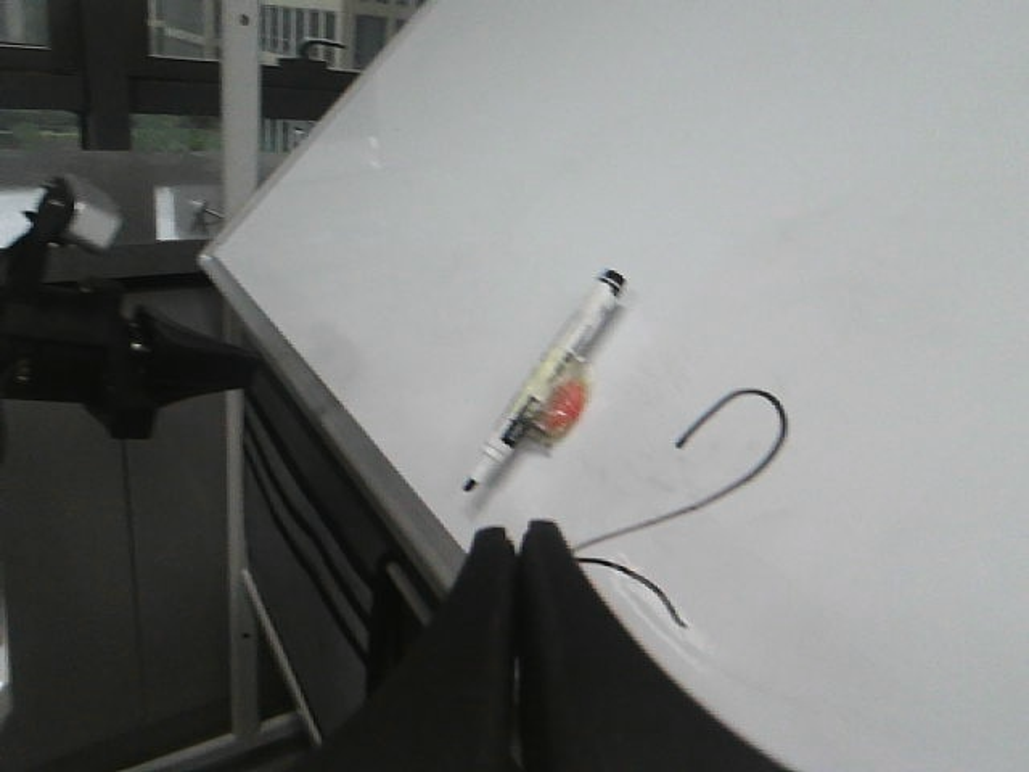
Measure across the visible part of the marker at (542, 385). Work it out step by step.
Actual size ~ 13.7 cm
Endpoints: (469, 489), (620, 275)
Apparent size = sqrt((620 - 469)**2 + (489 - 275)**2) = 262 px
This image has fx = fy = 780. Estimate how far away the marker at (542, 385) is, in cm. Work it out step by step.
Depth = focal length * actual size / apparent size = 780 * 13.7 / 262 = 40.8 cm
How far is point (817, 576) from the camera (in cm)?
29.5
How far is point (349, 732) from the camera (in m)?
0.066
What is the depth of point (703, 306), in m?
0.395
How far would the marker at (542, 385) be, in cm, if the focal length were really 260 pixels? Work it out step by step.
Depth = focal length * actual size / apparent size = 260 * 13.7 / 262 = 13.6 cm
